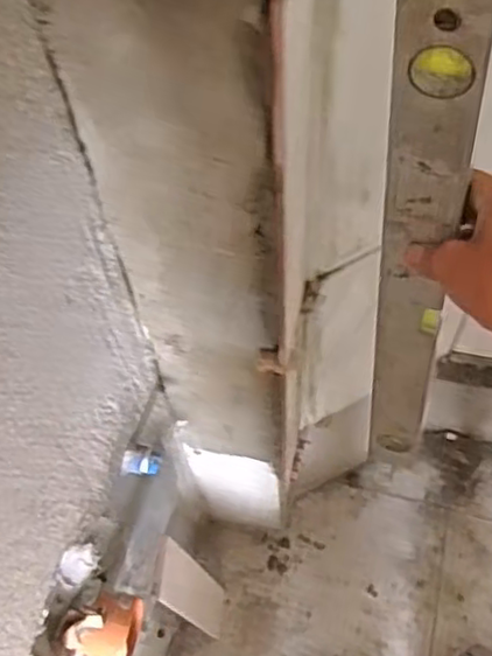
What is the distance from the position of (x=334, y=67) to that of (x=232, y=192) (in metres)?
0.105

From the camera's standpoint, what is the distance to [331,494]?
4.709ft

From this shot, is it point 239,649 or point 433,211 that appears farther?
point 239,649

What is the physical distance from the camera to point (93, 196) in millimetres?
525

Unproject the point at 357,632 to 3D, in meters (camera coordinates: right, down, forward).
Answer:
(0.186, 0.509, 1.315)

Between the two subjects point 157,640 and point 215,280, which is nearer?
point 215,280

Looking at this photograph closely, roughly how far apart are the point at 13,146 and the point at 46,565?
338mm

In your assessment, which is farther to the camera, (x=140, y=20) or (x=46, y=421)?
(x=46, y=421)

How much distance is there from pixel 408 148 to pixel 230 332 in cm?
29.3

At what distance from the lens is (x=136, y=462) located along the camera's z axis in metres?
0.755

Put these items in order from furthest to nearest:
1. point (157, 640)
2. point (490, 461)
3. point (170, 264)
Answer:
point (490, 461), point (157, 640), point (170, 264)

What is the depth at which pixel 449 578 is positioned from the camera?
134.9cm

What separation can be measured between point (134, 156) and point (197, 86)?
9.6cm

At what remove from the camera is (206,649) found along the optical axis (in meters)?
1.278

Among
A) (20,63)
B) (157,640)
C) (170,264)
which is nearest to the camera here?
(20,63)

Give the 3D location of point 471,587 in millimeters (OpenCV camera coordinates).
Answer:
(381, 439, 1333)

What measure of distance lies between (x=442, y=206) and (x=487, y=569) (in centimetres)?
102.3

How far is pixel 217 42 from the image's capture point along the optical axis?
389 mm

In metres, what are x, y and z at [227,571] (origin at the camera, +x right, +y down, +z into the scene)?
(-0.032, 0.421, 1.344)

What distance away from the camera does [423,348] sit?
626 millimetres

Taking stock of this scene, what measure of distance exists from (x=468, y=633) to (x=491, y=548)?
0.505 ft

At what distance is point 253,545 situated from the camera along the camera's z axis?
1377 millimetres

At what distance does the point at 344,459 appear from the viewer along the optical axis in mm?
1460
